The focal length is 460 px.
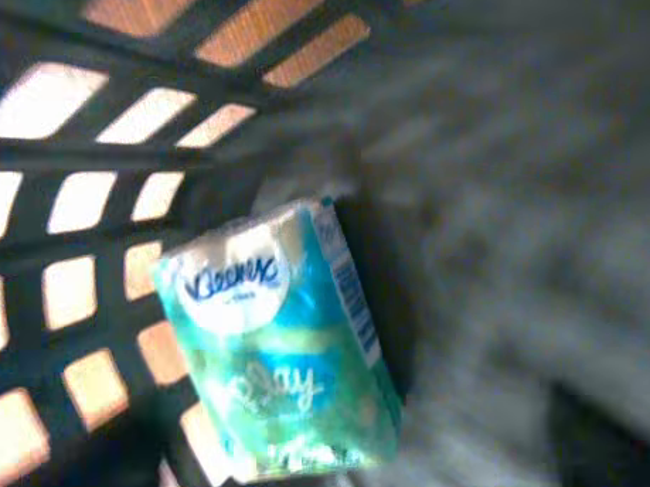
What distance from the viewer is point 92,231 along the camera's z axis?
12.6cm

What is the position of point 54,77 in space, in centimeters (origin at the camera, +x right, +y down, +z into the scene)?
(-4.6, -2.8, 8.1)

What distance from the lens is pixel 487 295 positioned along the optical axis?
0.423 ft

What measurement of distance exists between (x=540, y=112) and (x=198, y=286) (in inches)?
4.00

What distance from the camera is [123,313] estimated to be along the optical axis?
0.141 meters

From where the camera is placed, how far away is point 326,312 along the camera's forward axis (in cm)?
12.3

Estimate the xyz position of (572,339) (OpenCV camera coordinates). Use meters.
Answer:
(0.068, 0.026, 0.121)

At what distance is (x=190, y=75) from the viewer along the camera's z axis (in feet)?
0.318

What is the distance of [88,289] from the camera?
0.429ft

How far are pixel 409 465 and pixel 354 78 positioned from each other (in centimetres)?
12.2

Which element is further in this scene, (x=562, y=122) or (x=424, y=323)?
(x=424, y=323)

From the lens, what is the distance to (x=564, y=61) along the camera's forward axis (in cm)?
10.8

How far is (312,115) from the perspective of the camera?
0.135 metres

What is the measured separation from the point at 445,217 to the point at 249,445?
86 mm

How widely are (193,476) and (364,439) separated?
0.057 metres

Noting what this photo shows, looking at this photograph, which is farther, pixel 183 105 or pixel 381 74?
pixel 381 74

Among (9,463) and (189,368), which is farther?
(189,368)

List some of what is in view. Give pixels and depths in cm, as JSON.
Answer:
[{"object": "basket", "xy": [544, 230], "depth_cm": 11.9}]
